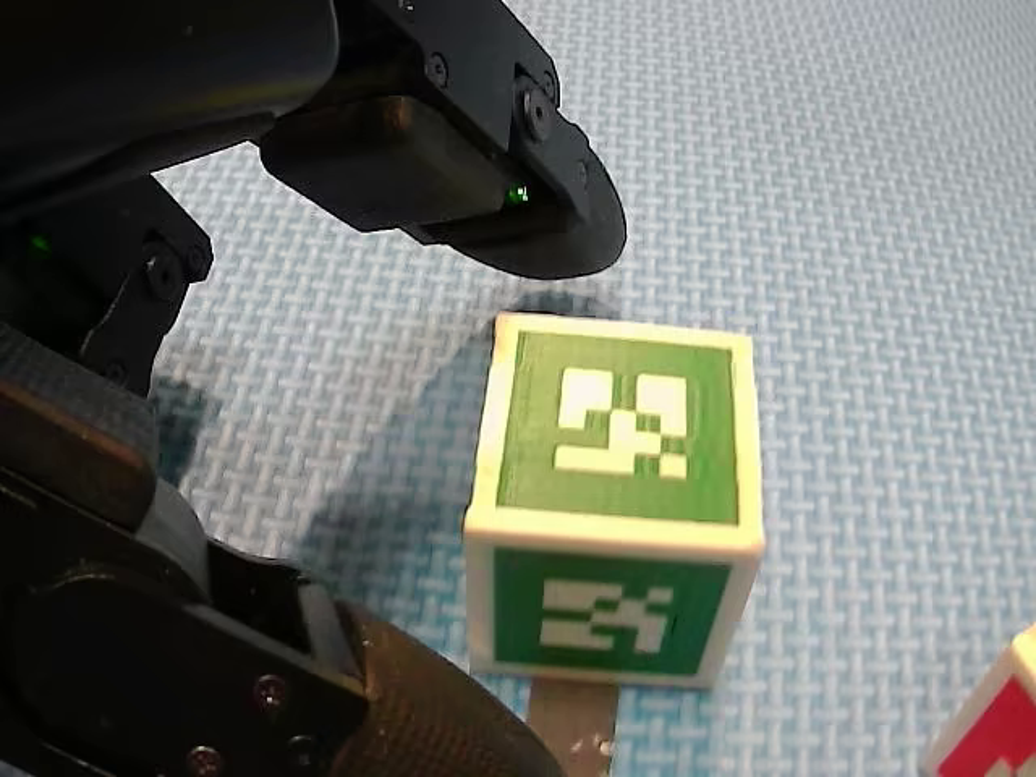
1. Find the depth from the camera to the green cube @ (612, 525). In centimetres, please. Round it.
That's 12 centimetres.
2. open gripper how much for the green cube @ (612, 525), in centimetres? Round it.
I'd say 3 centimetres.
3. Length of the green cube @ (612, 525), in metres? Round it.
around 0.05 metres
